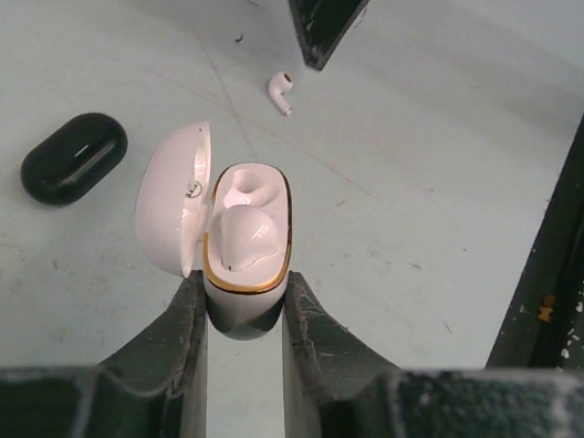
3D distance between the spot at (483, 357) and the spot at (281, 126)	18.7cm
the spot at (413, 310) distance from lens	27.0cm
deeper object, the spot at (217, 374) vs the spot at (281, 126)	the spot at (281, 126)
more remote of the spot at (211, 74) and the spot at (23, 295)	the spot at (211, 74)
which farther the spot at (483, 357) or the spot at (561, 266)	the spot at (561, 266)
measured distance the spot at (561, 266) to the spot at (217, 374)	23.4cm
